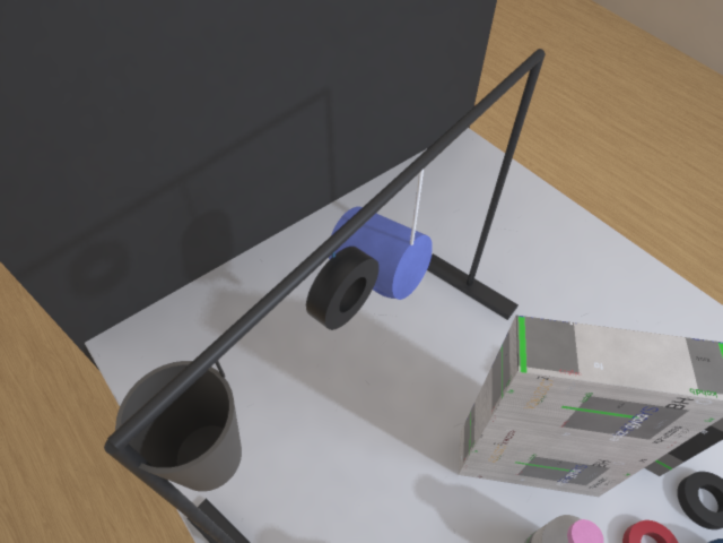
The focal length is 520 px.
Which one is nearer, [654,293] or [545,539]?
[545,539]

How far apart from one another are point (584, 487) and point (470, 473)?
13.4cm

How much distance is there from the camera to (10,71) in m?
0.482

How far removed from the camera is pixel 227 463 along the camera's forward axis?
350 mm

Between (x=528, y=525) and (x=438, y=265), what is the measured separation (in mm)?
391

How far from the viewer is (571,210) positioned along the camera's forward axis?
0.933 metres

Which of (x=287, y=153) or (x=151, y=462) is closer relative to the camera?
(x=151, y=462)

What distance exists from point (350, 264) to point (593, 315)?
573mm

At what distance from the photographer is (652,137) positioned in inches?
97.75

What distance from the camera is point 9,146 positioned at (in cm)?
52.3

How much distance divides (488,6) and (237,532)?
0.868 m

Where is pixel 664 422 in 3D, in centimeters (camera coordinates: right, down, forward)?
(26.4, 13.1, 45.1)

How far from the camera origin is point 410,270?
52.1 centimetres

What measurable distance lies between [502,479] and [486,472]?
29 mm

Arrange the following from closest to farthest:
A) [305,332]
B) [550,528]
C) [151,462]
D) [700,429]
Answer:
[151,462], [700,429], [550,528], [305,332]

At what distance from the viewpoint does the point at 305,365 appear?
74.8cm

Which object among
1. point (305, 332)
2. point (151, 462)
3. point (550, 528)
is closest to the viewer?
point (151, 462)

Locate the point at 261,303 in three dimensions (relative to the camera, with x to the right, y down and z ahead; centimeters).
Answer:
(-6.3, 2.0, 32.7)

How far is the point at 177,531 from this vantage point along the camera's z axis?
4.780 ft

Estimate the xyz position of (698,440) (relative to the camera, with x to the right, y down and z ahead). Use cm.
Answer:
(37.0, 18.5, 56.9)

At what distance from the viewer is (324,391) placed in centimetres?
72.5

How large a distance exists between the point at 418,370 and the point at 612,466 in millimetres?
275
